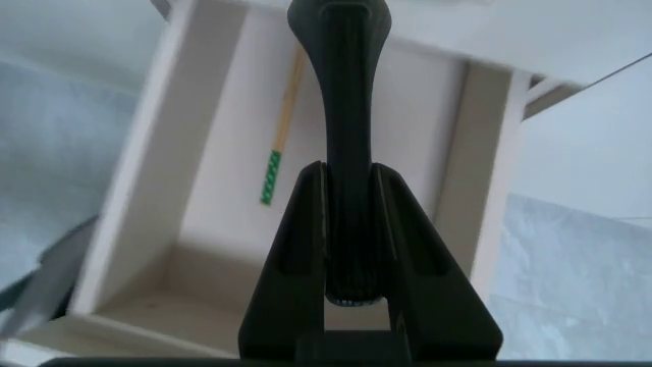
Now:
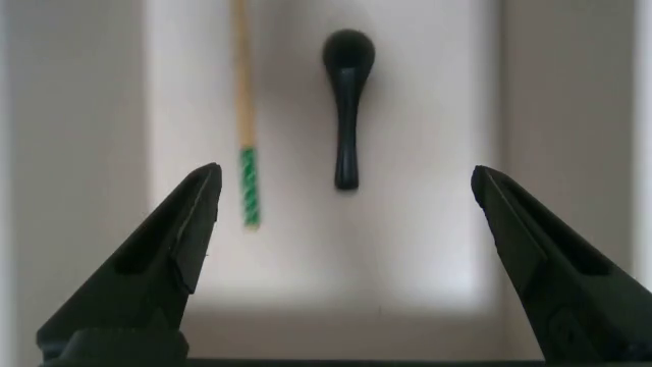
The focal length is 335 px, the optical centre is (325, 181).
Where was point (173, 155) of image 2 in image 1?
[225, 141]
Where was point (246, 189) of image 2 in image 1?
[267, 177]
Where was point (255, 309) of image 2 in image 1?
[246, 263]
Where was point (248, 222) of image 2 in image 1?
[261, 200]
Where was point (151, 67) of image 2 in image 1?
[229, 81]
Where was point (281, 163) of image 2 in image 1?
[295, 168]
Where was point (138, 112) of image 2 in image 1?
[213, 107]
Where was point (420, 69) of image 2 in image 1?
[400, 134]
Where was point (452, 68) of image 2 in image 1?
[420, 140]
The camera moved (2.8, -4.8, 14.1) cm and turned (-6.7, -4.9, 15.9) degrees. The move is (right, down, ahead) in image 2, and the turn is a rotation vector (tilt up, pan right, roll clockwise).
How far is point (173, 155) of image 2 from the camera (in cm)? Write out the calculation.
Same point in image 1: (225, 141)
Lens distortion: small
With the camera's turn undone = (225, 141) rotated by (6.7, 4.9, -15.9) degrees = (241, 128)
Shift in x = 241 - 173 = 68 px
Pixels from centre = 241 - 325 = -84 px
Depth = (focal length * move right - pixels from centre * move ahead) / shift = (335 * 2.8 - (-84) * 14.1) / 68 = (938 - (-1184.4)) / 68 = 2122.4 / 68 = 31.2 cm
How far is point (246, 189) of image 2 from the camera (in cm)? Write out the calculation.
Same point in image 1: (267, 177)
Lens distortion: small
With the camera's turn undone = (267, 177) rotated by (6.7, 4.9, -15.9) degrees = (291, 150)
Shift in x = 291 - 246 = 45 px
Pixels from centre = 291 - 325 = -34 px
Depth = (focal length * move right - pixels from centre * move ahead) / shift = (335 * 2.8 - (-34) * 14.1) / 45 = (938 - (-479.4)) / 45 = 1417.4 / 45 = 31.5 cm
